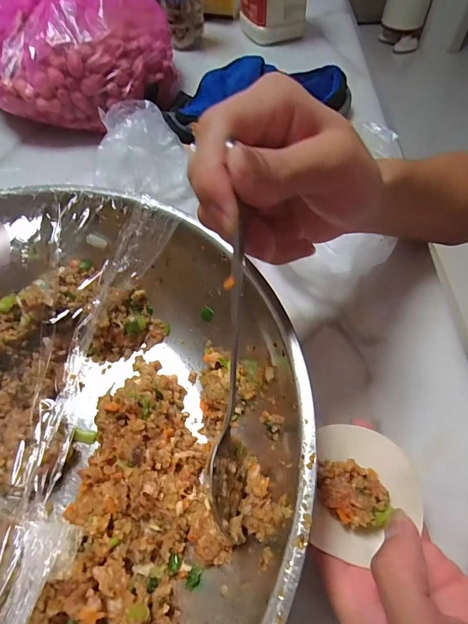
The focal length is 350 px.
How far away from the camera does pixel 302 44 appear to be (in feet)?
1.952

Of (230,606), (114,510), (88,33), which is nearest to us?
(230,606)

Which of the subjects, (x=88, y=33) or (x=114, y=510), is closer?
(x=114, y=510)

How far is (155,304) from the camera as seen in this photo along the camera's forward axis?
0.291 metres

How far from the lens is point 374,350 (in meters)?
0.278

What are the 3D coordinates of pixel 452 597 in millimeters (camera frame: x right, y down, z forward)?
(107, 140, 161)

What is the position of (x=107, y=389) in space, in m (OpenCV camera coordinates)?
(-0.096, 0.061, 0.268)

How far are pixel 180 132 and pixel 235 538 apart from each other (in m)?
0.395

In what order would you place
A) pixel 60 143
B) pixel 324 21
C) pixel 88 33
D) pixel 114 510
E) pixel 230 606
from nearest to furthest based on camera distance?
1. pixel 230 606
2. pixel 114 510
3. pixel 88 33
4. pixel 60 143
5. pixel 324 21

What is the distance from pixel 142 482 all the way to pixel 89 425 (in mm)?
68

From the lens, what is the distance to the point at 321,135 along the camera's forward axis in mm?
164

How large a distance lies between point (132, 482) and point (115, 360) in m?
0.100

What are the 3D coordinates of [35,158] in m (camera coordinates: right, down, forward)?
(-0.231, -0.176, 0.429)

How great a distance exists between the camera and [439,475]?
0.221 metres

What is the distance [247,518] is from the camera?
0.168 metres

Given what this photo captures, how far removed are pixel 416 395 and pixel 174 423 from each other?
0.583ft

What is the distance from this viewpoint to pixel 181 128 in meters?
0.402

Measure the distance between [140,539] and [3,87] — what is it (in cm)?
46.2

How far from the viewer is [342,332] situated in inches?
11.34

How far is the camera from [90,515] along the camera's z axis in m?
0.207

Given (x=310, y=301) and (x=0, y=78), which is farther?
(x=0, y=78)

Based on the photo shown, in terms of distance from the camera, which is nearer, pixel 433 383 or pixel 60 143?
pixel 433 383

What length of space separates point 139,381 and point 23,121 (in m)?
0.396
